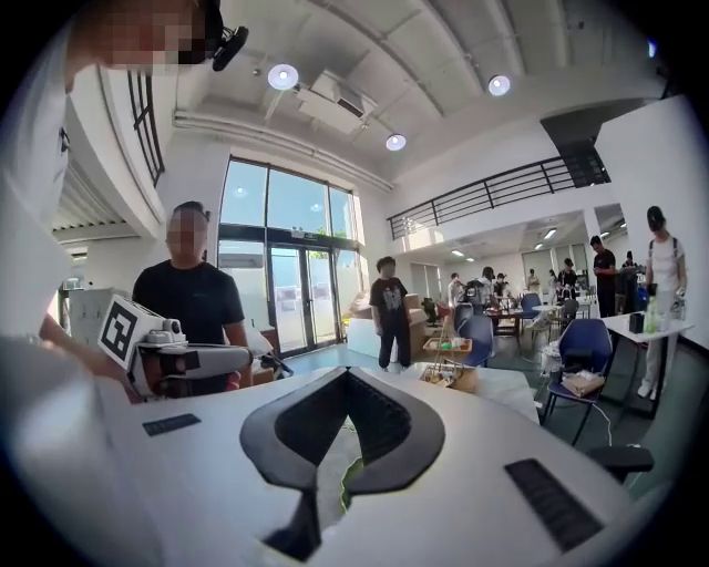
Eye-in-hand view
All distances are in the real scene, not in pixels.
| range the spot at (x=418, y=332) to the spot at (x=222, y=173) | 4.82 m |
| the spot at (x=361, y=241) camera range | 4.54 m |
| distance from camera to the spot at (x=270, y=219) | 3.22 m |
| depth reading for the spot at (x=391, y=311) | 2.09 m |
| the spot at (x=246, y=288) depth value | 2.83 m |
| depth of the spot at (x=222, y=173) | 2.34 m |
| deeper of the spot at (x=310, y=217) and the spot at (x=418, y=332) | The spot at (x=310, y=217) |
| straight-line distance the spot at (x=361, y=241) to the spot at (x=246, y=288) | 3.08 m |
